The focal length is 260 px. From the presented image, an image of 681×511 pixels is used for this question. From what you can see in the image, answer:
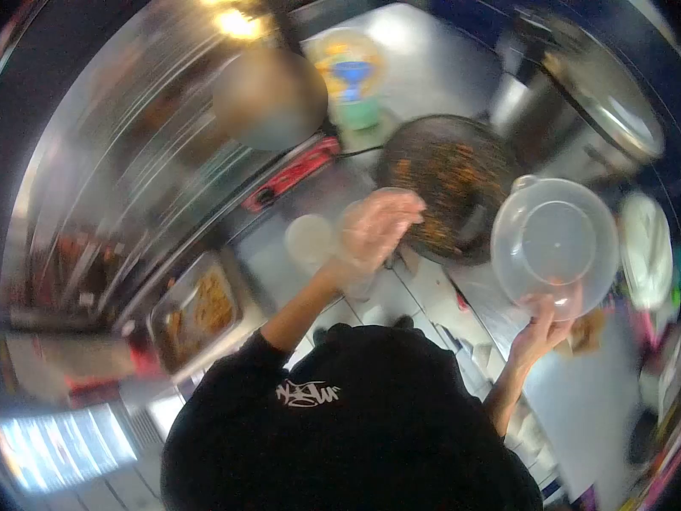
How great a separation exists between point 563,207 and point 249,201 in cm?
56.1

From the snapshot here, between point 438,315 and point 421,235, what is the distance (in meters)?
0.85

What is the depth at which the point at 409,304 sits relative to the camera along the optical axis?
4.216 ft

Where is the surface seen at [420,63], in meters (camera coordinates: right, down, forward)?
(0.253, -0.603, 0.632)

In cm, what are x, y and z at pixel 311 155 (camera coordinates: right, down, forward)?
(-6.1, -21.3, 52.8)

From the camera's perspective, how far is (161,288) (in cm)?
53.2

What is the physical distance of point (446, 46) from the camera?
63.6 centimetres

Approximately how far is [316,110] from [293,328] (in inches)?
20.35

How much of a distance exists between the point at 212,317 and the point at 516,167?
786 mm

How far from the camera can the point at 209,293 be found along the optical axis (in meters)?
0.59

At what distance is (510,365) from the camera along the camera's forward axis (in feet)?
0.93

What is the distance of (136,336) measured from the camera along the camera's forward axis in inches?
23.45

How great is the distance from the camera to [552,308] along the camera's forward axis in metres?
0.24

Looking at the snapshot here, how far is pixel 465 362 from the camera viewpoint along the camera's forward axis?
1140 mm

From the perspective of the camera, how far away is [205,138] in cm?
51.0

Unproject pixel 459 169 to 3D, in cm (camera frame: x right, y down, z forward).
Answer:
(26.2, -18.8, 51.5)
